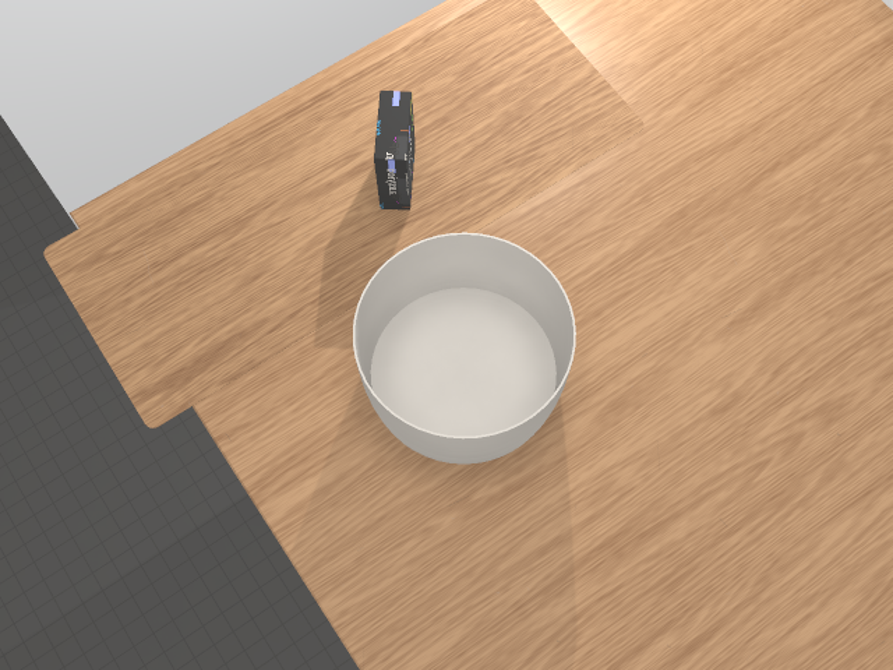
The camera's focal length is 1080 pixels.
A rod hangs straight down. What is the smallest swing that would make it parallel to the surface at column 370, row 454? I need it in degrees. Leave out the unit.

90

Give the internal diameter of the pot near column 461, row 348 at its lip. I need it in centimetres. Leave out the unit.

20.4

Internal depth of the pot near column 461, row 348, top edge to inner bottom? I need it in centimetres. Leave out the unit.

10.6

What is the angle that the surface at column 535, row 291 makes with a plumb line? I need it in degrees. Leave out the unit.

4

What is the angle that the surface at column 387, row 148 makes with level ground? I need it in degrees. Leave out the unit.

0

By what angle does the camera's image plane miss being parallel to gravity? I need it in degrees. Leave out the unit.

67

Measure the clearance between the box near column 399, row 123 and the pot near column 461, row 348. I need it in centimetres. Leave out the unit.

9.5

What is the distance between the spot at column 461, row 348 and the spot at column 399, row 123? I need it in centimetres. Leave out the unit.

23.8

